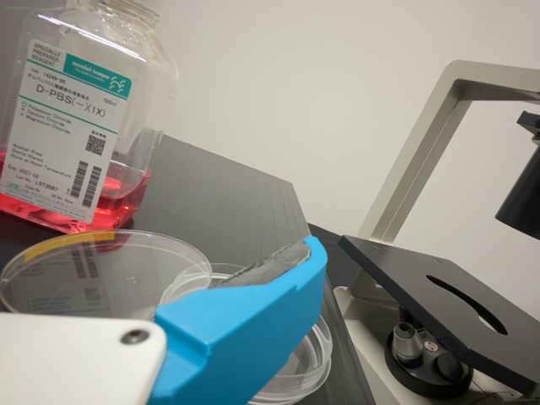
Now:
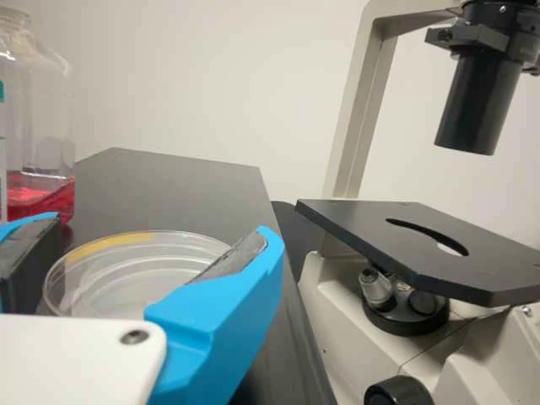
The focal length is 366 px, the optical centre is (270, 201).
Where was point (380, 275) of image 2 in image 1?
[416, 332]
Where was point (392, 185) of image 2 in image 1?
hidden
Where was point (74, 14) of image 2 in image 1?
out of view
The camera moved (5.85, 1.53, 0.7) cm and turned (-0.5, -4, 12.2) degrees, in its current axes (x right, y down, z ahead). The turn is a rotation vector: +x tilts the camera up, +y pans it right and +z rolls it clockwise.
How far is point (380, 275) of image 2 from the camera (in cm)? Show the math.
In image 1: (416, 332)
Lens distortion: small
With the camera's turn undone = (416, 332) rotated by (0.5, 4, -12.2) degrees = (471, 295)
Parallax in x = 471 - 380 = 91 px
Pixels from centre = 471 - 270 = 201 px
Depth = (focal length * move right - pixels from centre * move ahead) / parallax = (366 * 5.85 - 201 * 0.7) / 91 = (2141.1 - 140.7) / 91 = 2000.4 / 91 = 22.0 cm
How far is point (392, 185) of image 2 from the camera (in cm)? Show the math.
In image 1: hidden, so can't triangulate
Estimated depth ~ 85.9 cm
